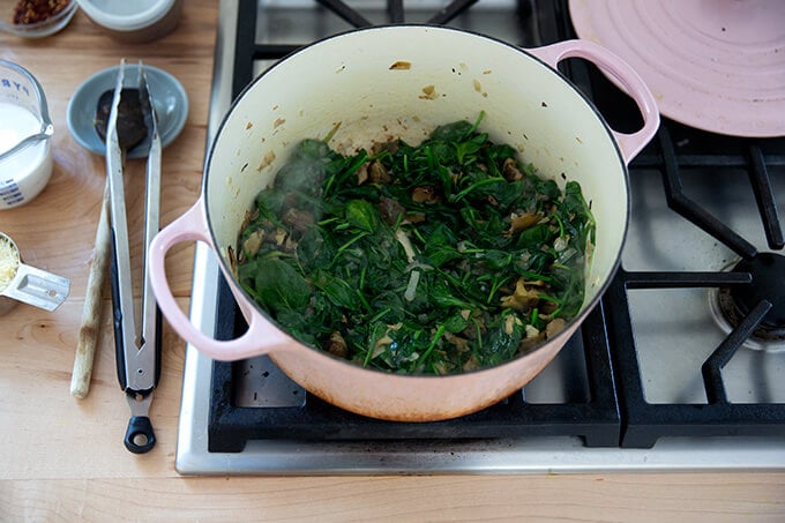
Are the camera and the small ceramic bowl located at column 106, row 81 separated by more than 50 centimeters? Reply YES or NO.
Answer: YES
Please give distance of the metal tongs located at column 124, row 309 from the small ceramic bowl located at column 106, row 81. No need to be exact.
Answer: 20 centimeters
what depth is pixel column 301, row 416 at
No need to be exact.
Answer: 79 centimeters
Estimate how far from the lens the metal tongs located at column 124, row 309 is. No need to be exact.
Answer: 82 centimeters
